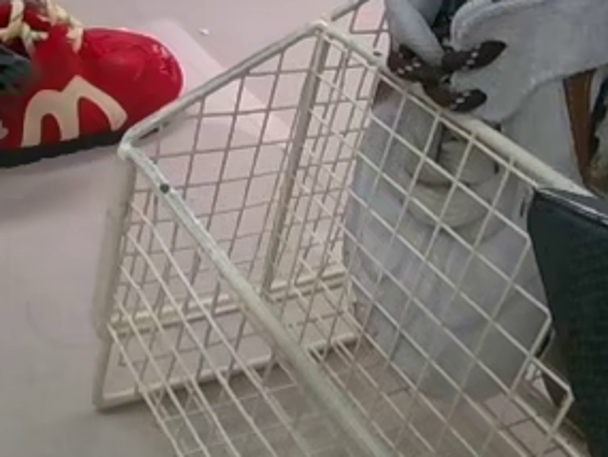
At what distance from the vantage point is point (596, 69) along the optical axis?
0.692 ft

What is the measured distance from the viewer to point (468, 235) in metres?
0.241

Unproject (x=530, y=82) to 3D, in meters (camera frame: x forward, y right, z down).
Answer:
(0.209, 0.053, -0.036)

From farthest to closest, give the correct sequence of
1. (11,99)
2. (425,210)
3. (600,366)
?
(11,99) > (425,210) > (600,366)

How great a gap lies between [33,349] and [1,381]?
0.065 ft

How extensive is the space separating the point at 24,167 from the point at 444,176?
25.0 cm

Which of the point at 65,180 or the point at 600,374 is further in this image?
the point at 65,180

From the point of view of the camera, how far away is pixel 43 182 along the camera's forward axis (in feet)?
1.324

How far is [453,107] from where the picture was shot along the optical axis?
0.217m

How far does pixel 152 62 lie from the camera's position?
1.450 feet

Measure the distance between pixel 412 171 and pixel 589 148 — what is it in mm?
46

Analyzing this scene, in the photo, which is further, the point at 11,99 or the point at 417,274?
the point at 11,99

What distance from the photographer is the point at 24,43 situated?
390 mm

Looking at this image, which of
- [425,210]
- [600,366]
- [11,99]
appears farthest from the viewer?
[11,99]

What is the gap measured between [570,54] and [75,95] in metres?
0.265

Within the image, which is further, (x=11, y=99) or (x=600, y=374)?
(x=11, y=99)

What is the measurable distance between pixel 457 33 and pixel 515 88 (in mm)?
19

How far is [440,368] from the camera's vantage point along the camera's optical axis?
0.847ft

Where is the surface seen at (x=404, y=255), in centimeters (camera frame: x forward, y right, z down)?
(25.6, 2.8, 0.7)

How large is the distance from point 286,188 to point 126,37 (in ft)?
0.646

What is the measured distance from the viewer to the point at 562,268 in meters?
0.100

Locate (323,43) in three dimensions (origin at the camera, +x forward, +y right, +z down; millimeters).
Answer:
(256, 5, -57)

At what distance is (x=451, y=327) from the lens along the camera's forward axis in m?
0.253
